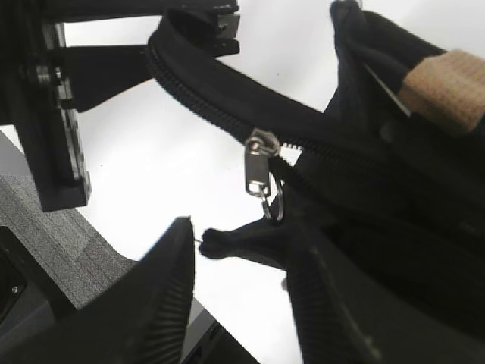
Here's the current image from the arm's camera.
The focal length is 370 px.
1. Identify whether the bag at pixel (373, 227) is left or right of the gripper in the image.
right
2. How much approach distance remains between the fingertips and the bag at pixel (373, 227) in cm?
0.9 centimeters
